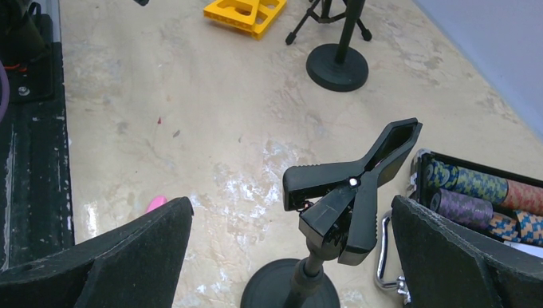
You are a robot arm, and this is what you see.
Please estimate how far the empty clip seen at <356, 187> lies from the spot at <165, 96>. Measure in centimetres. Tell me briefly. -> ~45.3 cm
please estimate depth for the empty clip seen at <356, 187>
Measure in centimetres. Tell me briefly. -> 15.5 cm, roughly.
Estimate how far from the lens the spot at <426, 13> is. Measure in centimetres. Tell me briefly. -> The camera is 73.7 cm from the spot at <426, 13>.
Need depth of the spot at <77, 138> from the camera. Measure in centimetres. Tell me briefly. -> Around 49.2 cm.
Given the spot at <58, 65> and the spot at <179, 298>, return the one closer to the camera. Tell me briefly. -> The spot at <179, 298> is in front.
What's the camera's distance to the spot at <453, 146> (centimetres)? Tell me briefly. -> I'd estimate 53.0 cm.
